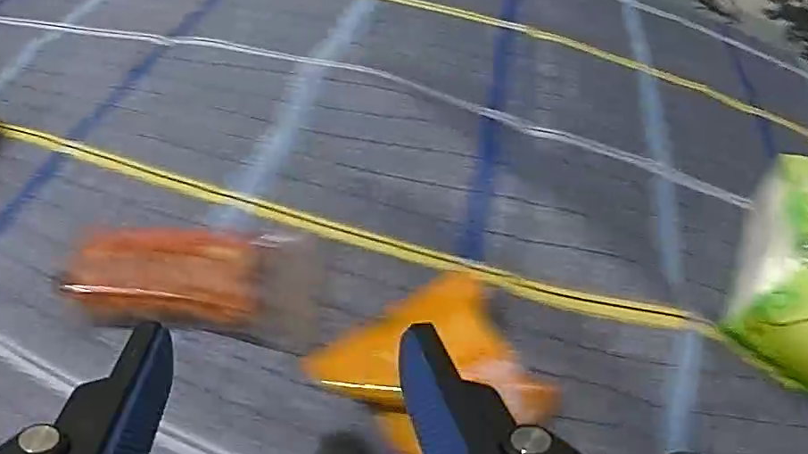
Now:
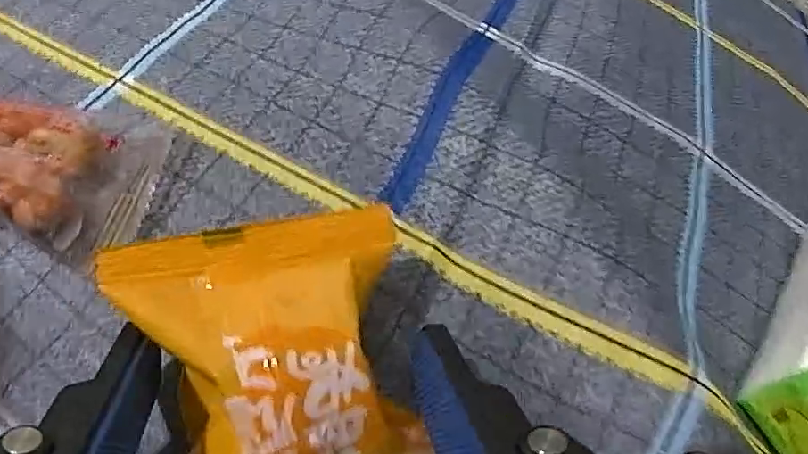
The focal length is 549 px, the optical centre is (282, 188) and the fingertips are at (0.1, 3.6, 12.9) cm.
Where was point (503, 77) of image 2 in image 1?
[515, 148]
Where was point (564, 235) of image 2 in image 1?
[587, 250]
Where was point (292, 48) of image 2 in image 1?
[363, 154]
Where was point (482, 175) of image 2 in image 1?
[525, 222]
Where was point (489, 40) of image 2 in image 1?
[497, 122]
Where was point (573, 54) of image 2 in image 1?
[558, 119]
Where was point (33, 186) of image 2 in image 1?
[230, 292]
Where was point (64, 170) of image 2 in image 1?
[248, 277]
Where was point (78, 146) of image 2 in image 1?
[250, 257]
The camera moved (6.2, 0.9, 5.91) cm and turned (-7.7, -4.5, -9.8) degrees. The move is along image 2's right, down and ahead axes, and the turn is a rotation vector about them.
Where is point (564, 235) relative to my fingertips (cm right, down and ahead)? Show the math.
Match in image 1: (587, 250)
Lens distortion: too large to triangulate
Depth ≈ 14.0 cm
Right of the camera ≈ 7.9 cm
Down from the camera ≈ 1.3 cm
From the fingertips = (right, down, depth) - fingertips = (7.9, 1.3, 14.0) - (0.1, 3.6, 12.9) = (7.8, -2.3, 1.1) cm
Would the fingertips close on that exact spot? no
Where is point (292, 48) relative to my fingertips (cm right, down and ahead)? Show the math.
Match in image 1: (363, 154)
Lens distortion: small
Without the rotation = (363, 154) rotated by (7.7, 4.5, 9.8) degrees = (420, 97)
Disparity in x = 420 - 292 = 128 px
Pixels from centre = 420 - 282 = 138 px
Depth = (focal length * move right - pixels from centre * move ahead) / disparity = (549 * 6.2 - 138 * 5.91) / 128 = (3403.8 - 815.58) / 128 = 2588.22 / 128 = 20.2 cm
Right of the camera ≈ 0.3 cm
Down from the camera ≈ -5.3 cm
From the fingertips = (right, down, depth) - fingertips = (0.3, -5.3, 20.2) - (0.1, 3.6, 12.9) = (0.2, -8.9, 7.3) cm
Would the fingertips close on that exact spot? no
